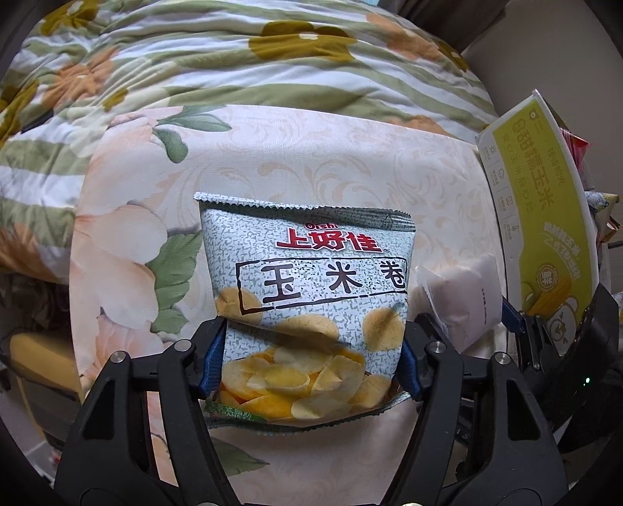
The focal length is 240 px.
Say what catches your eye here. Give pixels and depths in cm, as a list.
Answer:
- grey chip bag (307, 295): 8.3 cm

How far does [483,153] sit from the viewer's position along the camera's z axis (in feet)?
0.779

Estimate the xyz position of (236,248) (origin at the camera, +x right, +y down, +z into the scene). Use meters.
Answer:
(-0.028, 0.003, 0.088)

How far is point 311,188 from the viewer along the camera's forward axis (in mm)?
168

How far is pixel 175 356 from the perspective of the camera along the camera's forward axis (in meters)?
0.068

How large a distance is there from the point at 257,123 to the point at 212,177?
0.062 metres

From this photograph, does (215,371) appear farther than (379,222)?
No

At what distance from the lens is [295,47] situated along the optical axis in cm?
43.0

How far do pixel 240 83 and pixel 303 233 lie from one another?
0.450m

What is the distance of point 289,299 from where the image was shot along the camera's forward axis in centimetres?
8.1

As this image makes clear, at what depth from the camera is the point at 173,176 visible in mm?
143

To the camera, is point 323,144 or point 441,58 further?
point 441,58

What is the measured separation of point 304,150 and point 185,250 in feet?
0.366

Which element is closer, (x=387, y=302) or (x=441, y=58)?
(x=387, y=302)

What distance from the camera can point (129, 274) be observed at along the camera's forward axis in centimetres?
12.3

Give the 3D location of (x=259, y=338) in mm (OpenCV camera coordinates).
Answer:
(-19, 37, 83)

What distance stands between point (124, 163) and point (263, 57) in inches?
17.75

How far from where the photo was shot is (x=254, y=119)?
17.6cm
